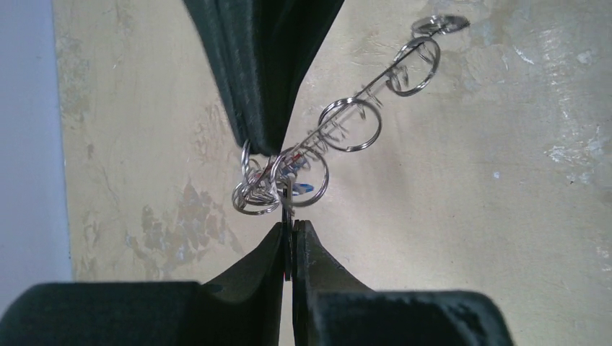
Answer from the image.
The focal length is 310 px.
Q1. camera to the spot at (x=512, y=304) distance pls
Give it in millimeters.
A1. about 252 millimeters

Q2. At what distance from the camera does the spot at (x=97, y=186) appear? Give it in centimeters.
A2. about 47 centimeters

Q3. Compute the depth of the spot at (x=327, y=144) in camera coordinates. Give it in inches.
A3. about 13 inches

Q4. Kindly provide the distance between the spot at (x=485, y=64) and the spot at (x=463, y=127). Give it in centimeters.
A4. about 6 centimeters

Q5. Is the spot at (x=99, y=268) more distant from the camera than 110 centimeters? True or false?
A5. false

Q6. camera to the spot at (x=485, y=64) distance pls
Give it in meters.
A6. about 0.26 meters

